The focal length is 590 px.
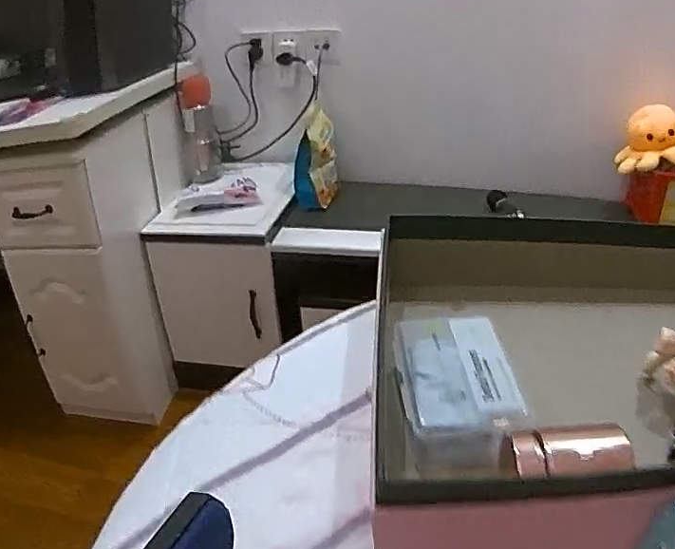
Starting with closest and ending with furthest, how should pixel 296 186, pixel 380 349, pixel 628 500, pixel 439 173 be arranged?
pixel 628 500
pixel 380 349
pixel 296 186
pixel 439 173

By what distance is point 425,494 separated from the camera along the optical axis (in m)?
0.202

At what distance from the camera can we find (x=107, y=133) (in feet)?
3.526

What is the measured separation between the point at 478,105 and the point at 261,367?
1.147 meters

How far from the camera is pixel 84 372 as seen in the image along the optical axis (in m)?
1.278

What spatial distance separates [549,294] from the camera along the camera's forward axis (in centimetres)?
40.1

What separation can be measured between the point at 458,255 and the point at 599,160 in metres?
1.113

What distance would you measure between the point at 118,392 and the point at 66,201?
472 mm

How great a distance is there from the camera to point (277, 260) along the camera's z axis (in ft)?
4.017

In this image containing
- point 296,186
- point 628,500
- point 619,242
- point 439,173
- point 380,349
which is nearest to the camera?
point 628,500

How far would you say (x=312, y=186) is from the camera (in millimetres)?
1307

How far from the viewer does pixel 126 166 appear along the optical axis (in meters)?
1.160

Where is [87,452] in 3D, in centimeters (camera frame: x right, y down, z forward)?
(-60.8, 39.4, 125.5)

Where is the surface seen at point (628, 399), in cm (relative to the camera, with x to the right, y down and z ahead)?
(16.6, 7.1, 30.1)

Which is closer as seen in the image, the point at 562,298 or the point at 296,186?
the point at 562,298

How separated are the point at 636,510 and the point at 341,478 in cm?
14.0

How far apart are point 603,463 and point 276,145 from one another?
1351mm

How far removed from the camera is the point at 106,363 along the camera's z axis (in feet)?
4.098

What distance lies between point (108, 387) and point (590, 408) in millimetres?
1216

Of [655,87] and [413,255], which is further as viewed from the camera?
[655,87]

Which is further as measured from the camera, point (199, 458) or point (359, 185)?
point (359, 185)

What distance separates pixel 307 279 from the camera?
124.8cm

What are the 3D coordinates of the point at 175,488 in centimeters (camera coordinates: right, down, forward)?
(-8.5, 10.3, 27.2)
